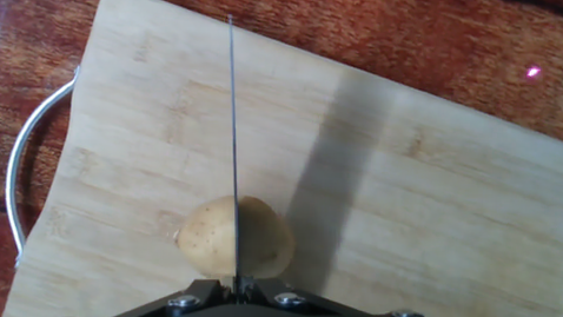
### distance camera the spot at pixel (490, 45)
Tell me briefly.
The spot at pixel (490, 45) lies at roughly 13 in from the camera.

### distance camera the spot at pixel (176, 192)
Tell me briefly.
The spot at pixel (176, 192) lies at roughly 13 in from the camera.

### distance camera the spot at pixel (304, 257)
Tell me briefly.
The spot at pixel (304, 257) lies at roughly 13 in from the camera.

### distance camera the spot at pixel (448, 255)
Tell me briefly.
The spot at pixel (448, 255) lies at roughly 13 in from the camera.

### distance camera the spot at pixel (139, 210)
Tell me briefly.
The spot at pixel (139, 210) lies at roughly 13 in from the camera.

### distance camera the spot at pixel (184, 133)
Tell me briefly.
The spot at pixel (184, 133) lies at roughly 12 in from the camera.

